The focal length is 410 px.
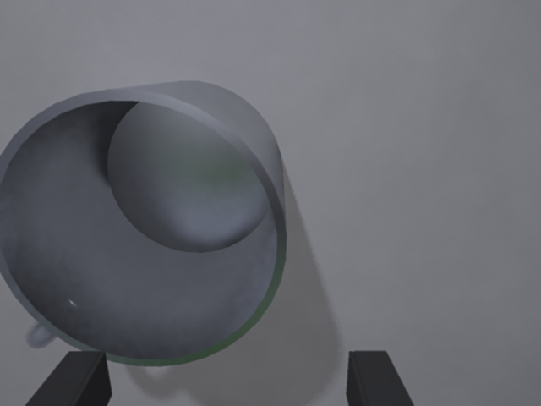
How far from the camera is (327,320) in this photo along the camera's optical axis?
234mm

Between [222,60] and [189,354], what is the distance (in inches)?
5.11

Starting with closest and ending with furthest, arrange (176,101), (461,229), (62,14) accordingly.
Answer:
(176,101), (62,14), (461,229)

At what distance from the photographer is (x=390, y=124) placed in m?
0.198

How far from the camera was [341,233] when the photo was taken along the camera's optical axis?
217 millimetres

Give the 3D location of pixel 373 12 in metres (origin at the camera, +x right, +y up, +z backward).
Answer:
(0.046, 0.086, -0.183)

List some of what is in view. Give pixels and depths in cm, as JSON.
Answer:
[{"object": "mug", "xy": [144, 222], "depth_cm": 21.2}]

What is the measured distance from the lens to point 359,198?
8.28 inches

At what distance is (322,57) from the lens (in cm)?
18.9

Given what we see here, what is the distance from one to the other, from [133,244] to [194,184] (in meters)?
0.042

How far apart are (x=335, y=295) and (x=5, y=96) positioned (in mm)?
198

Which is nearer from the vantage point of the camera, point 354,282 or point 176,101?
point 176,101

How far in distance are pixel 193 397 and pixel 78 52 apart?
206 mm

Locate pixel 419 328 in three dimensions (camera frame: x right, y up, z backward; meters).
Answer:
(0.086, -0.073, -0.234)

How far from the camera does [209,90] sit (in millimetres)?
158

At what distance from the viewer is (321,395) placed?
0.822ft

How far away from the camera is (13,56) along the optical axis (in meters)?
0.191

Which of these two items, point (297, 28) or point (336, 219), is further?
point (336, 219)
